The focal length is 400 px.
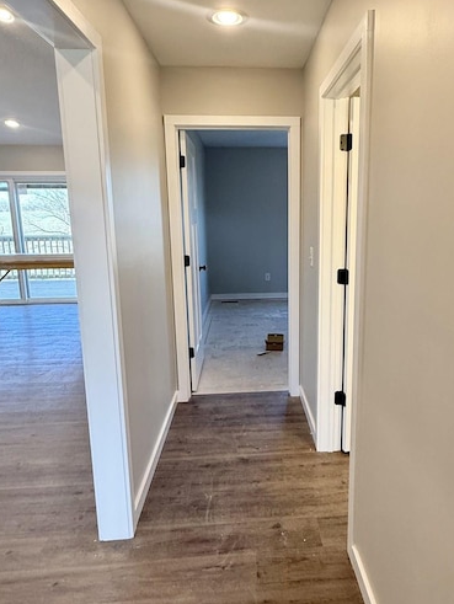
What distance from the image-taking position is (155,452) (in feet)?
8.00

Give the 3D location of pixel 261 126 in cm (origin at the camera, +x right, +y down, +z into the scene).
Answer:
(26, -123, 276)

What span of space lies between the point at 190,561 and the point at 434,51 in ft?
6.57

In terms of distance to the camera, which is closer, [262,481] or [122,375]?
[122,375]

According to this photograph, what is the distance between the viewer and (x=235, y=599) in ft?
5.19

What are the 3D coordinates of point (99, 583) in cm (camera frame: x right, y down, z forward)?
(-49, 112, 174)

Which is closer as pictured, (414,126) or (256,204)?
(414,126)

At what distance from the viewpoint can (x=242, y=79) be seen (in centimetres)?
269

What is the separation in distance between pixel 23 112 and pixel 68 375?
2836mm

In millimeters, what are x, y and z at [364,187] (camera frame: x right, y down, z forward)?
(490, -403, 1340)

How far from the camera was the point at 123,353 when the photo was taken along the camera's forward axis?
1.82 meters

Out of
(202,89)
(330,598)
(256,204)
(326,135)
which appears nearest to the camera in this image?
(330,598)

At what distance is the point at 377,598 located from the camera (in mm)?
1370

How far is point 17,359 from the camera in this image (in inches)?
174

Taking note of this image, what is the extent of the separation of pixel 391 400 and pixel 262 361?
9.14 feet

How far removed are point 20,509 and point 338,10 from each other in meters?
2.80

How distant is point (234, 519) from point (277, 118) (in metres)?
2.44

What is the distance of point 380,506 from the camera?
1302 millimetres

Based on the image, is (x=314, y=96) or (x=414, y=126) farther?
(x=314, y=96)

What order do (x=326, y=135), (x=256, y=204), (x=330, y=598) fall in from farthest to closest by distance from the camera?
(x=256, y=204) > (x=326, y=135) > (x=330, y=598)

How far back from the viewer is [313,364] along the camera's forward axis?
261 centimetres

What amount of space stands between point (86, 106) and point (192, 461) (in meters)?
1.92

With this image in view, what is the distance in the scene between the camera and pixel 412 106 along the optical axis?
37.5 inches
